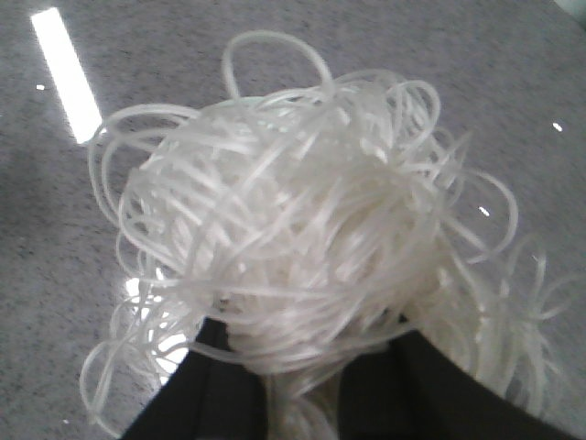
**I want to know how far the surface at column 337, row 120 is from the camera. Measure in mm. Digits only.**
113

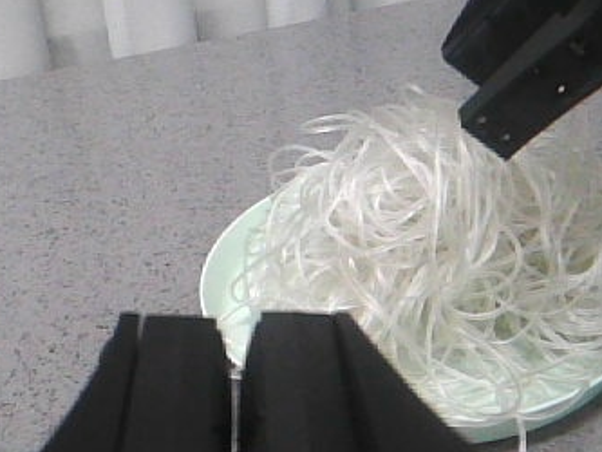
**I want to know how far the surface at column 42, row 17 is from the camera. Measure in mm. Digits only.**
686

